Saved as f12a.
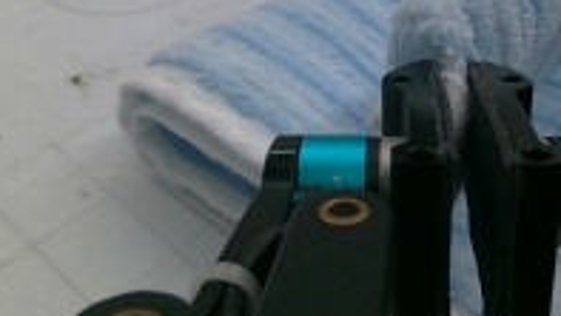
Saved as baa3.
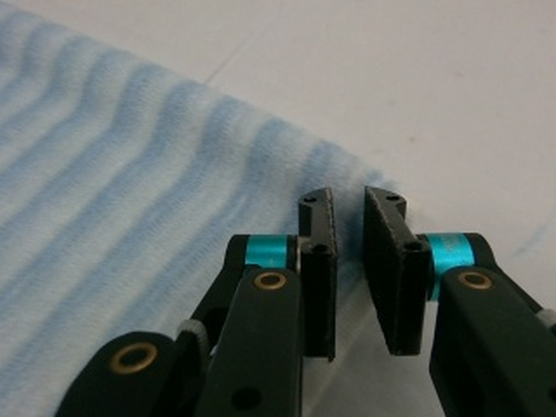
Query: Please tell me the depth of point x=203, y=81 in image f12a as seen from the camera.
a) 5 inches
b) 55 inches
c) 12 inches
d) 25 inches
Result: a
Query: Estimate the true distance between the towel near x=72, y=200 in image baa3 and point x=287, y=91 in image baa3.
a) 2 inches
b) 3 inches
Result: b
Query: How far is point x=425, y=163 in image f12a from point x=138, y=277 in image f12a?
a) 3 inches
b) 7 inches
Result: a
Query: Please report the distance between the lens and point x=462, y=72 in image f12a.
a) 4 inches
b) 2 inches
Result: a
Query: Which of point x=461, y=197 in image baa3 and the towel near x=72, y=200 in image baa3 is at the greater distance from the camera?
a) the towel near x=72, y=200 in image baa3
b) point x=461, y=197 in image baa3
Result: a
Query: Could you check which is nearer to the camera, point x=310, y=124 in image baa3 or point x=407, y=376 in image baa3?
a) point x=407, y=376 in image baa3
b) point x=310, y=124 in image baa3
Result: a
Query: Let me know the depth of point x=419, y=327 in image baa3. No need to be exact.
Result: 3 inches
